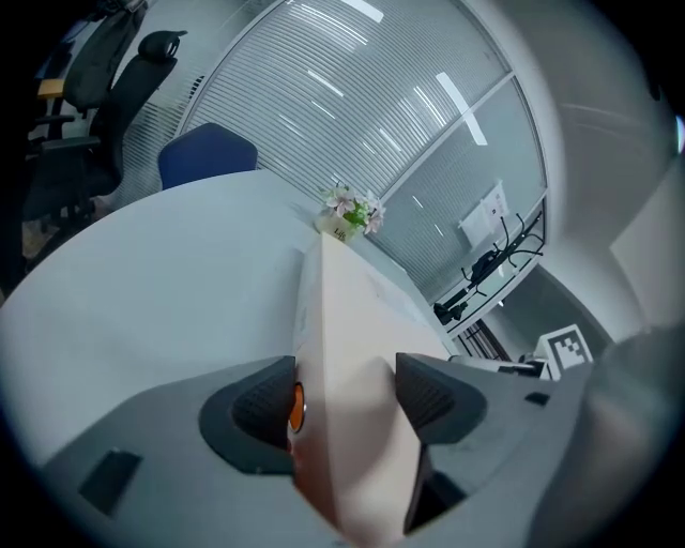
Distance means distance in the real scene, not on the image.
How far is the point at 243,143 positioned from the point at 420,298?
3.491ft

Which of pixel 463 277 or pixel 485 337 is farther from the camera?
pixel 485 337

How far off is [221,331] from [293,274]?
139 mm

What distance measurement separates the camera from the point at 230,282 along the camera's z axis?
6.14 inches

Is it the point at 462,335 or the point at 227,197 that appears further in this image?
the point at 462,335

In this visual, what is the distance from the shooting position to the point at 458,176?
2.402ft

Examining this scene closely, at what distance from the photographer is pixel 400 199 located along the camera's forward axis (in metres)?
0.809

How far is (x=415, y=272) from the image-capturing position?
112.6 cm

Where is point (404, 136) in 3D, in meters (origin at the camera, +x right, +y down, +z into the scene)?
(0.298, -0.677, 0.614)

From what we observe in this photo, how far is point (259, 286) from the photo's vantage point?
0.181 metres

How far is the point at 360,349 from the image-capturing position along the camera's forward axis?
4.01 inches

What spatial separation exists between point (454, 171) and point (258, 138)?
1.032 metres

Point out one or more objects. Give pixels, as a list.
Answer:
- box [344,344]

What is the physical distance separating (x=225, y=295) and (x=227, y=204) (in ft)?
0.665

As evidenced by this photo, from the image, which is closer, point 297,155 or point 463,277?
point 297,155

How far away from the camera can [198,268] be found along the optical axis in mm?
136

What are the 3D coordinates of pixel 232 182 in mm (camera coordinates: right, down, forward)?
(-265, -222, 312)

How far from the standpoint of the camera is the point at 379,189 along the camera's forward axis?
771 millimetres
